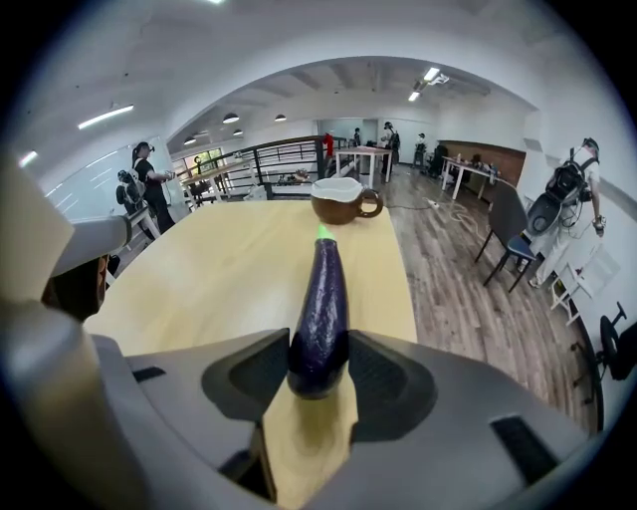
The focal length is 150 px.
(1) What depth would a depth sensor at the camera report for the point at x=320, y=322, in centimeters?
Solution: 9.3 cm
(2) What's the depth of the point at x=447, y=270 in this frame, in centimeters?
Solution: 113.8 cm
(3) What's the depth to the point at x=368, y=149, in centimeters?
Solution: 250.4 cm
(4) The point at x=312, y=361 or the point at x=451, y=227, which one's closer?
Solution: The point at x=312, y=361
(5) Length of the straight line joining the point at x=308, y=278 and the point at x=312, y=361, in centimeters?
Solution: 11.1 cm
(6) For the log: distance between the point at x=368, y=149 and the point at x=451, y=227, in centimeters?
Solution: 206.4 cm
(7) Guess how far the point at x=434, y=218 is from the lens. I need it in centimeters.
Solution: 188.6 cm
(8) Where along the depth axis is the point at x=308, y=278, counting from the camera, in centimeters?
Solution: 18.4 cm
